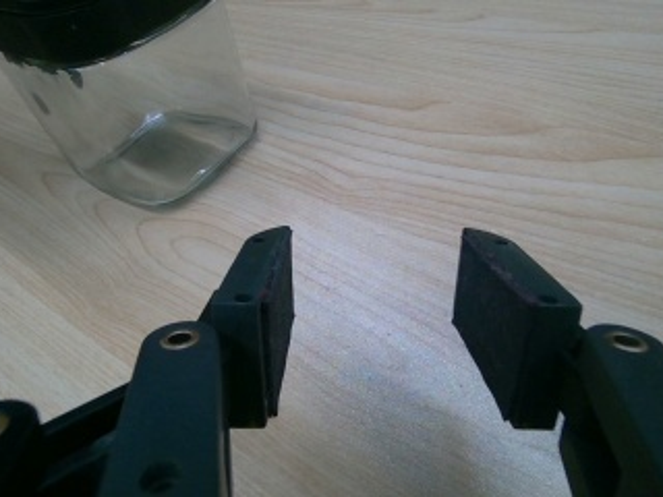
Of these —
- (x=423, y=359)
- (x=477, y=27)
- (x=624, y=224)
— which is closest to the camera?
(x=423, y=359)

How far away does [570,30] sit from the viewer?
24.6cm

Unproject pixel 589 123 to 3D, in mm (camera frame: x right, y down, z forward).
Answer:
(111, -54, 191)

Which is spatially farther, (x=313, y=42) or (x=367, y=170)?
(x=313, y=42)

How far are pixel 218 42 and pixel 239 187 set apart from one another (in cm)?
5.8

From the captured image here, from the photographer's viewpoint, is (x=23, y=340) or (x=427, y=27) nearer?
(x=23, y=340)

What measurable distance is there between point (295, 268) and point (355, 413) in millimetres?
57

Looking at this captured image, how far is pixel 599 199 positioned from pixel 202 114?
157 millimetres

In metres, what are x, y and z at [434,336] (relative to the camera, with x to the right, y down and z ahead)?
(0.031, 0.027, 0.135)

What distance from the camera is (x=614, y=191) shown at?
0.537ft

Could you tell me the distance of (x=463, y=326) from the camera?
0.099 metres

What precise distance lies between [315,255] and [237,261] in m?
0.077

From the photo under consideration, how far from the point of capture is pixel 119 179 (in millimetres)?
189

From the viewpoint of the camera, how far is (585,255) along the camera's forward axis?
0.147 metres

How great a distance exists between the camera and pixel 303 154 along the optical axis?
0.204 meters

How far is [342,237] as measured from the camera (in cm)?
16.8

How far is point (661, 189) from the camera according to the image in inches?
6.33

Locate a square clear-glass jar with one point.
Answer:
(143, 135)
